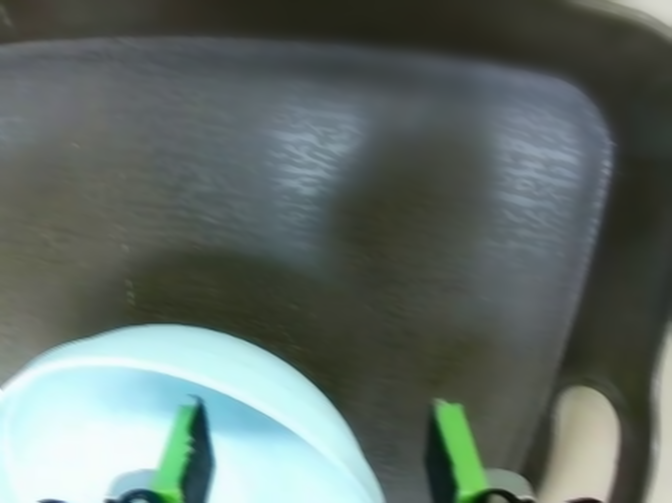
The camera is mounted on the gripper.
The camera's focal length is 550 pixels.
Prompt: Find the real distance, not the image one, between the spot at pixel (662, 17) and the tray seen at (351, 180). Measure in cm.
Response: Between the spot at pixel (662, 17) and the tray seen at (351, 180), the distance is 9.9 cm.

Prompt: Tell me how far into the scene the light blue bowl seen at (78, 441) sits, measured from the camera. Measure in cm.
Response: Along the camera's viewing axis, the light blue bowl seen at (78, 441) is 16.9 cm out.

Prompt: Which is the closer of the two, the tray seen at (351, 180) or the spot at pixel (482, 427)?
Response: Weighing the tray seen at (351, 180) against the spot at pixel (482, 427) for camera distance, the nearer is the tray seen at (351, 180).

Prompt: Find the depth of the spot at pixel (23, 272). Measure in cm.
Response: From where the picture was taken, the spot at pixel (23, 272) is about 16.5 cm away.

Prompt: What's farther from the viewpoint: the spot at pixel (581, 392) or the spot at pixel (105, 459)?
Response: Given the spot at pixel (581, 392) and the spot at pixel (105, 459), the farther one from the lens is the spot at pixel (105, 459).

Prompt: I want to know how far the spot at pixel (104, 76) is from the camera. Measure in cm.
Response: The depth at the spot at pixel (104, 76) is 14.1 cm.

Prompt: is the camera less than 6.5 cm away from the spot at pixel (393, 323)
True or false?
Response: False.

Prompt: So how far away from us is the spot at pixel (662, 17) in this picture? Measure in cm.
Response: The estimated depth of the spot at pixel (662, 17) from the camera is 12.3 cm.

